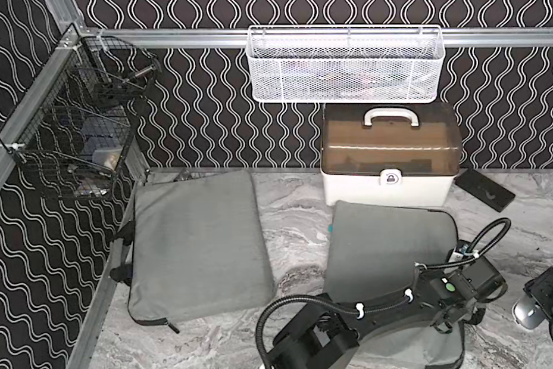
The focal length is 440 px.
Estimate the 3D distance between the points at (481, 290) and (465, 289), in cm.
3.2
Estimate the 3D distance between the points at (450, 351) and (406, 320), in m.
0.28
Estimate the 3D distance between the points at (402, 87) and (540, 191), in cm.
53.8
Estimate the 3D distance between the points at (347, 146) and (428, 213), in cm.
27.5
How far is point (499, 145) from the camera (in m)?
1.20
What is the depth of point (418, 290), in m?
0.69
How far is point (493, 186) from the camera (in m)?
1.17
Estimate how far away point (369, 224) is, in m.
1.06
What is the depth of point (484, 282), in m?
0.75
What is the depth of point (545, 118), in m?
1.13
